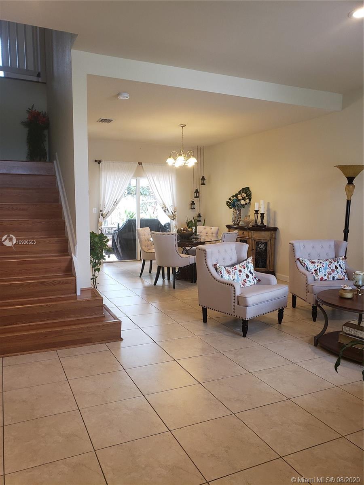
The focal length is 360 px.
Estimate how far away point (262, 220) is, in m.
6.96
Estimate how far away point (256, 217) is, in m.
7.16
